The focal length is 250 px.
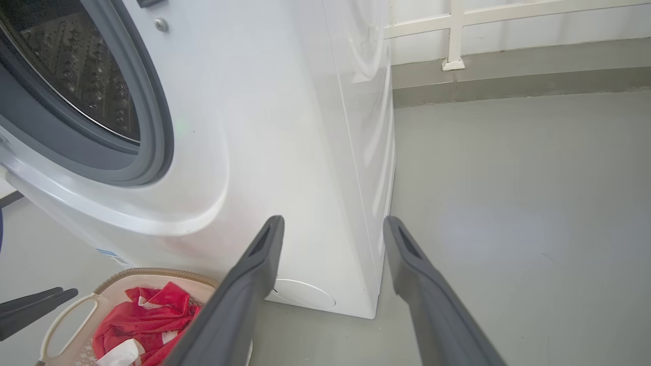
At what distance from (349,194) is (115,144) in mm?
372

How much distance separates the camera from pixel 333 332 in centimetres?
38.1

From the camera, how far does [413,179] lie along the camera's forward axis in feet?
1.974

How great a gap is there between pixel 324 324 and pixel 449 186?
1.283ft

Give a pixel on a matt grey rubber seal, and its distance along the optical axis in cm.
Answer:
(155, 127), 21.7 cm

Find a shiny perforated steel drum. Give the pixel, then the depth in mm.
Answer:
[77,66], 386 mm

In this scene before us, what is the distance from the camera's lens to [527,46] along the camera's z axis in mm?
807

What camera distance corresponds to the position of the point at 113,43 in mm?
166

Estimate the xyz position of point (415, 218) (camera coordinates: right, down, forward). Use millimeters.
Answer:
(187, 74, 519)

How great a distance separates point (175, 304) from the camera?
1.312 feet

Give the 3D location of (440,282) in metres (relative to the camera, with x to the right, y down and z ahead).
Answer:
(0.032, 0.028, 0.070)

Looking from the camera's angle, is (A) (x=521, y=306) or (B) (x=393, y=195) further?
(B) (x=393, y=195)

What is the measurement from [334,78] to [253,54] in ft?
0.175

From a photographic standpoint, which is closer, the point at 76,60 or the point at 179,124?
the point at 179,124

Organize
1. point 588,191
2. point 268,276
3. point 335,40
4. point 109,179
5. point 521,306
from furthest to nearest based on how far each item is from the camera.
point 588,191, point 521,306, point 109,179, point 335,40, point 268,276

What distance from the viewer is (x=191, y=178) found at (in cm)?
25.7

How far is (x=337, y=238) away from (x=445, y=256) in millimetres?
301

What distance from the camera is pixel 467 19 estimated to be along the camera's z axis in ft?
2.339

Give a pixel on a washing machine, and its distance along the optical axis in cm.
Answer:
(285, 127), 15.9 cm

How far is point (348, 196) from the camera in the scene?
0.664 feet
